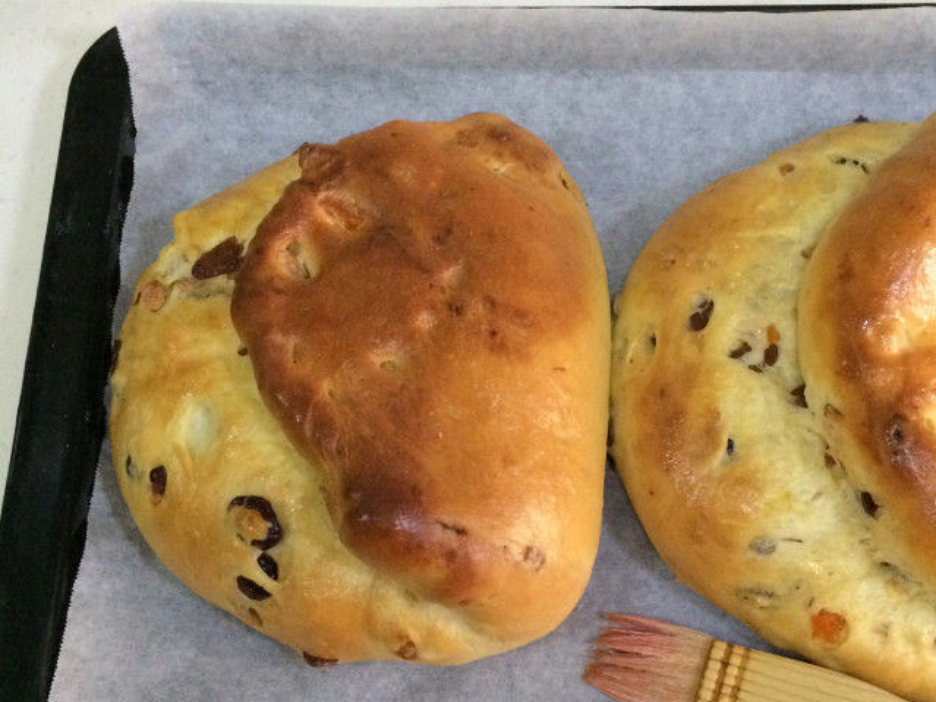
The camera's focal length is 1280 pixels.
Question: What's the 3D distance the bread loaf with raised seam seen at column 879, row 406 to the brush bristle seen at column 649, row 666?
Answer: The distance is about 12.6 cm.

